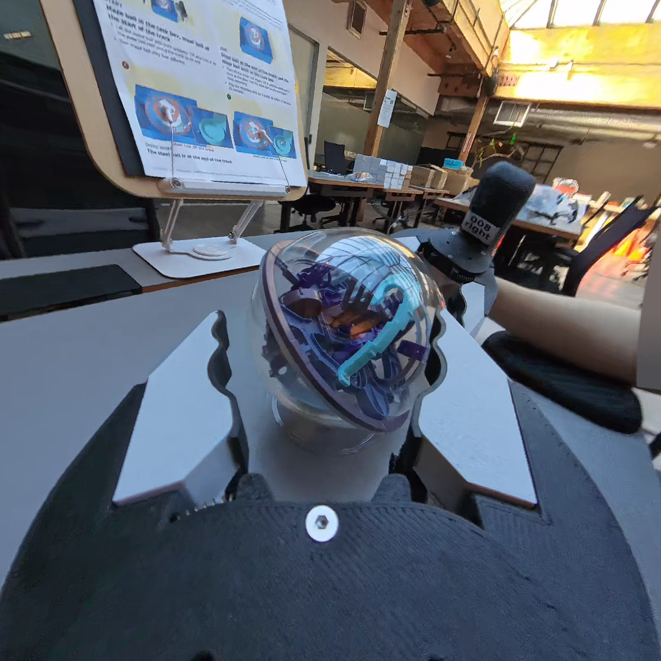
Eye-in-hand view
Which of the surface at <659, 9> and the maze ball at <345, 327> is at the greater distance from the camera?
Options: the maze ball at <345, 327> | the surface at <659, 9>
the surface at <659, 9>
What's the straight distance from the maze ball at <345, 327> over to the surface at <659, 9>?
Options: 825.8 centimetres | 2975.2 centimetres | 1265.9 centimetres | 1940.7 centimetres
825.8 centimetres
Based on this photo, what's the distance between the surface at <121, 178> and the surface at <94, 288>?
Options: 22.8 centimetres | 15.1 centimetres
15.1 centimetres
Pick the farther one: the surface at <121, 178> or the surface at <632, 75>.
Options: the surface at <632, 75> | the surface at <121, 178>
the surface at <632, 75>
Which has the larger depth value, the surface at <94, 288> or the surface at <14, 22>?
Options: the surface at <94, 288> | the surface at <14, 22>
the surface at <14, 22>
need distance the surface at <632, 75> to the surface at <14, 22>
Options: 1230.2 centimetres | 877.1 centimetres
877.1 centimetres
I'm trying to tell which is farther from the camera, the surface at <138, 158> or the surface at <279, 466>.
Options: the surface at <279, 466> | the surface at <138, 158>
the surface at <138, 158>
